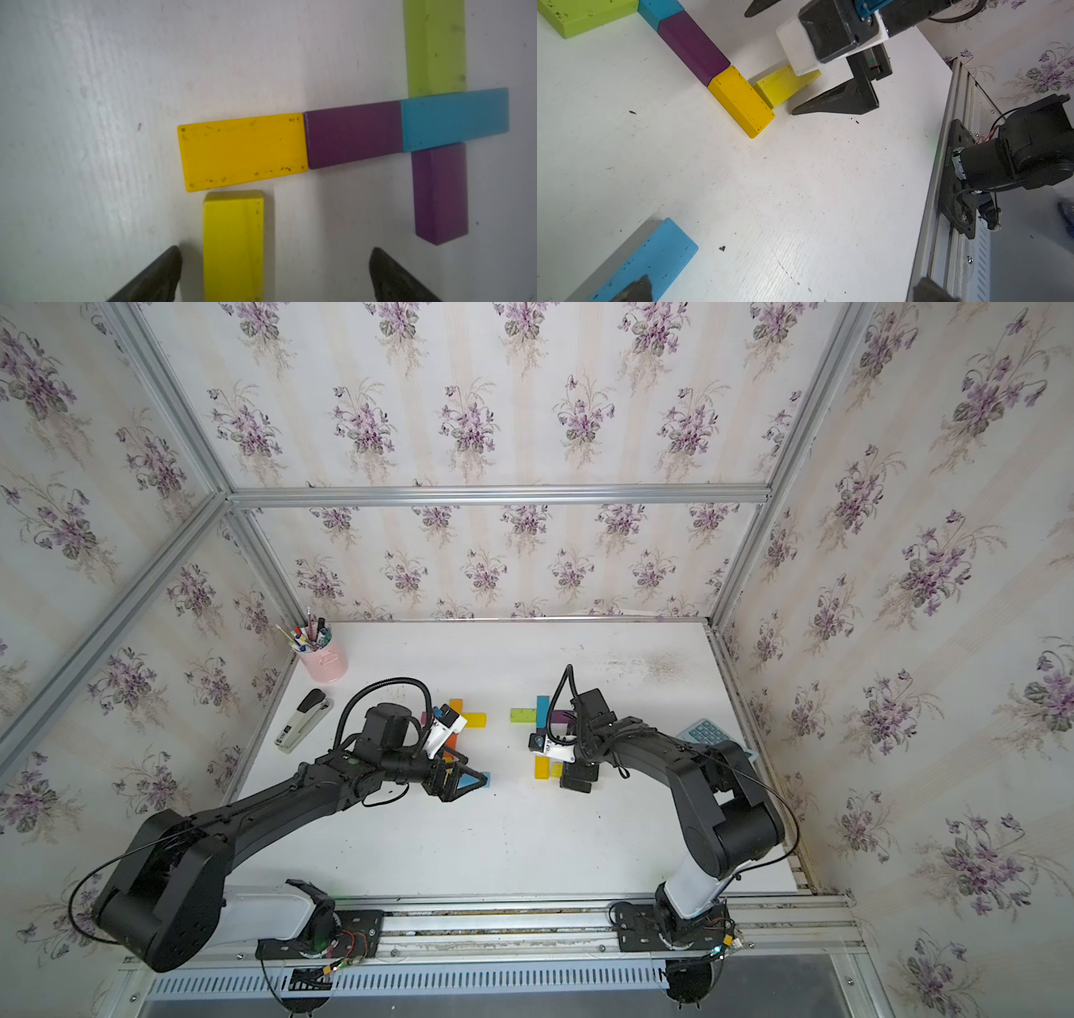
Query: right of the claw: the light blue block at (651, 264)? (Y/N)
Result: N
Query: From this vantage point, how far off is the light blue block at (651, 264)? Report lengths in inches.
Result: 6.3 inches
